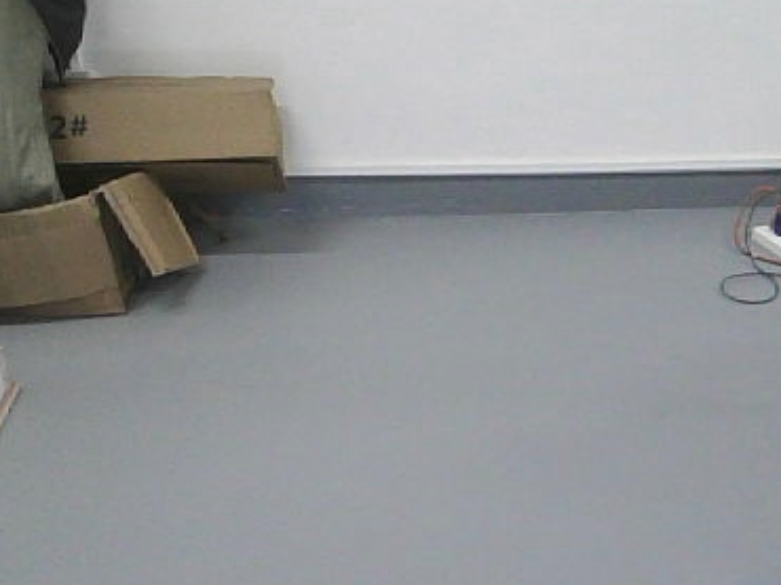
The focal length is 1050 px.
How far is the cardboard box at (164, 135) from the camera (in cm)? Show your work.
Actual span ~ 24.8 cm
Edge pixels: (164, 79), (164, 186)
Span in pixels = 186 - 79 = 107 px
Distance = focal length * actual span / span in pixels = 1050 * 24.8 / 107 = 243.4 cm
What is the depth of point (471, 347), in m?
2.152
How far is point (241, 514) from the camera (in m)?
1.666
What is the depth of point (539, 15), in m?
2.521
